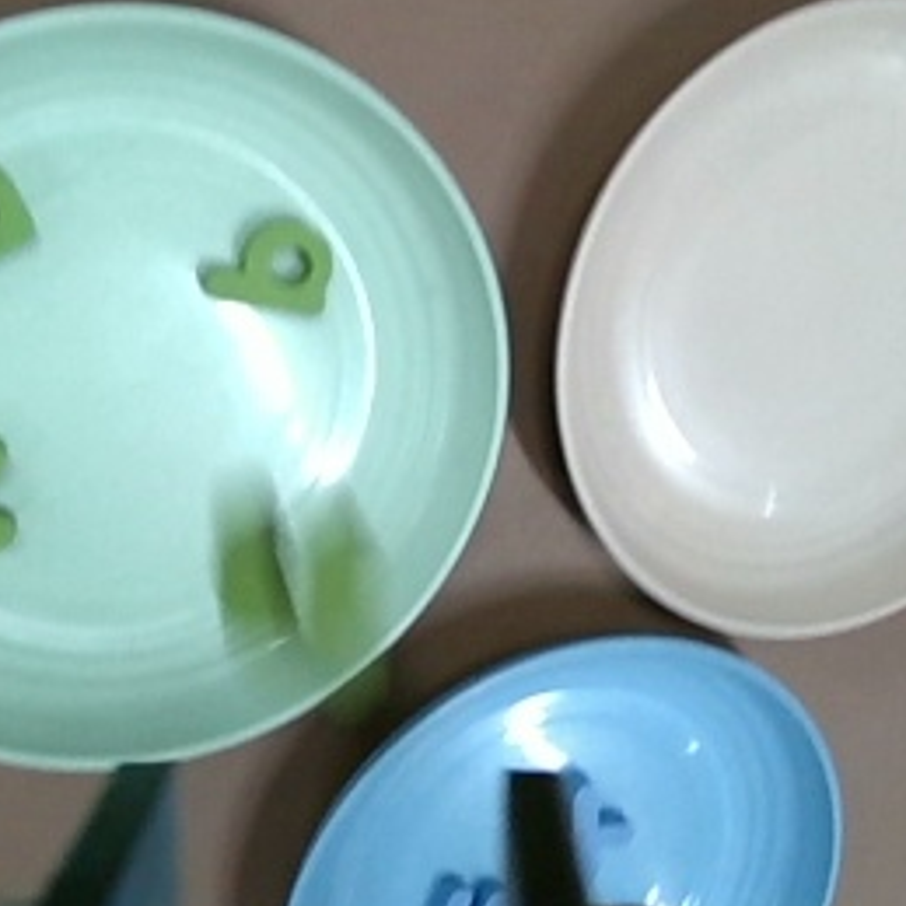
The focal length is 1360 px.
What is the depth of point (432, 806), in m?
0.415
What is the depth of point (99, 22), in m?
0.310
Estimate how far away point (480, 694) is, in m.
0.402
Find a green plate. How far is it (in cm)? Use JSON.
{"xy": [106, 407], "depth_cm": 35.5}
